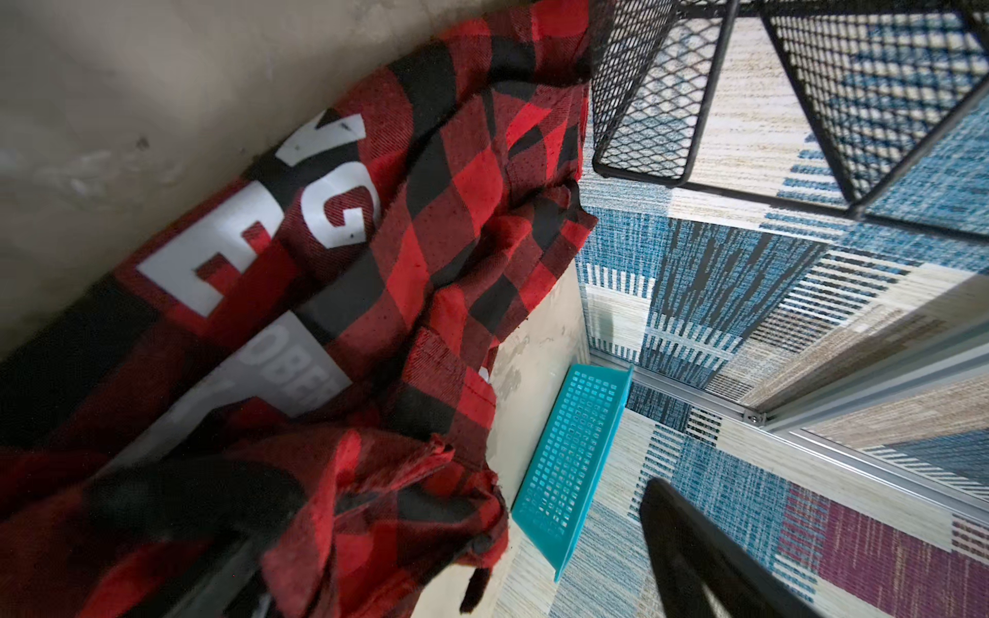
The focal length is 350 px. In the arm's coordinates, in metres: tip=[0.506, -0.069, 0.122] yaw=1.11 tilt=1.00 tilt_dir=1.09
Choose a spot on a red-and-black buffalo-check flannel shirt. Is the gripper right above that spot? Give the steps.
Red-and-black buffalo-check flannel shirt: at (262, 318)
Spot straight below the gripper: (300, 390)
Offset right in the image ~ -0.001 m
Offset up in the image ~ 0.027 m
Image right, in the arm's axes = (cos(yaw), sin(yaw)) = (cos(1.11), sin(1.11)) = (0.445, 0.896)
Image up, in the arm's axes = (-sin(yaw), cos(yaw)) = (-0.896, 0.445)
Move = offset right * image right + offset up * image up = -0.001 * (0.445, 0.896) + 0.027 * (-0.896, 0.445) = (-0.025, 0.011) m
Target = tip + move = (0.506, -0.069) + (-0.025, 0.011) = (0.481, -0.058) m
Length of the move = sqrt((-0.025)**2 + 0.011**2) = 0.027 m
Lined up (within 0.02 m)? 0.027 >= 0.02, so no
